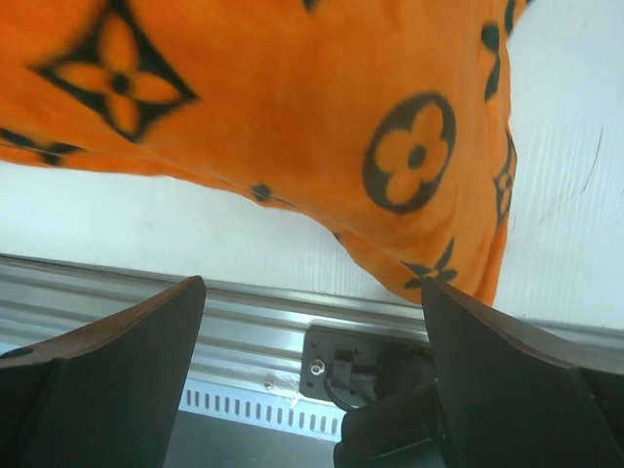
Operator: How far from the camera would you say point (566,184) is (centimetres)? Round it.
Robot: It's about 29 centimetres away.
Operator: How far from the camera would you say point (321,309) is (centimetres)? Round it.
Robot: It's about 35 centimetres away.
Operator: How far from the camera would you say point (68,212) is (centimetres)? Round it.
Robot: It's about 37 centimetres away.
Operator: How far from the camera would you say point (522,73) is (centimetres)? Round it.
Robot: It's about 28 centimetres away.
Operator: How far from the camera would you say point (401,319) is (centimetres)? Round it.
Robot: It's about 34 centimetres away.
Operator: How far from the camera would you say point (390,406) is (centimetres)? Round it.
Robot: It's about 22 centimetres away.
